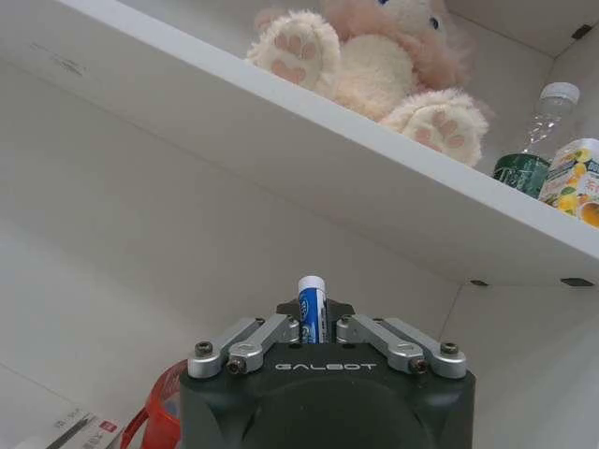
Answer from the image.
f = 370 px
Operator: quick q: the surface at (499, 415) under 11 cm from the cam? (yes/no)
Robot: No
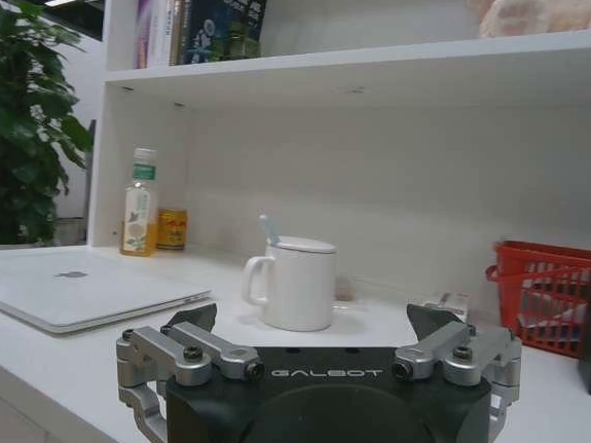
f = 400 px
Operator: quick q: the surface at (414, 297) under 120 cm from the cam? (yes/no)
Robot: Yes
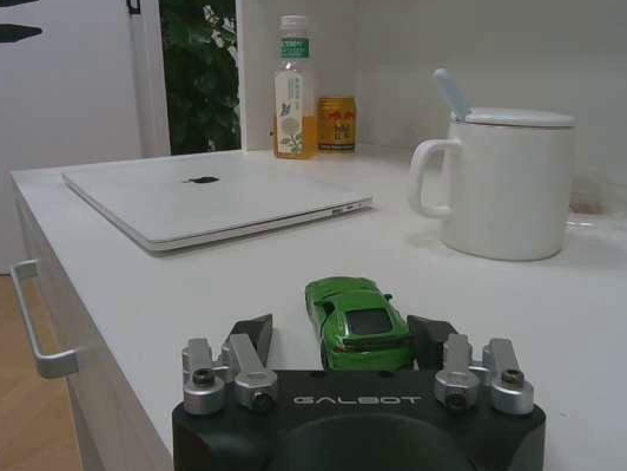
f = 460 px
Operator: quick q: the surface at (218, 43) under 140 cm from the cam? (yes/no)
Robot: No
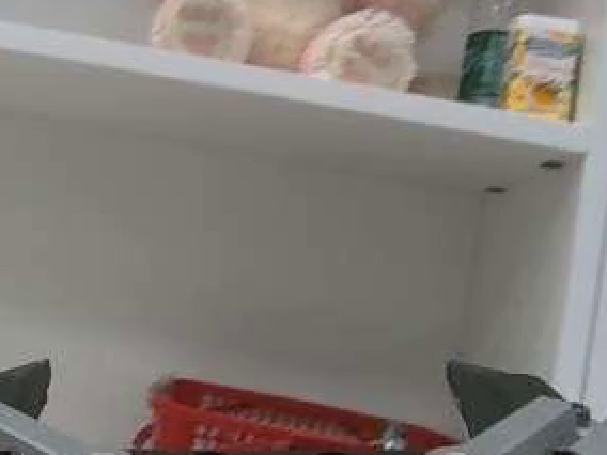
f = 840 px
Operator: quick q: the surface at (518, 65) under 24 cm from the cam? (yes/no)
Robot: No
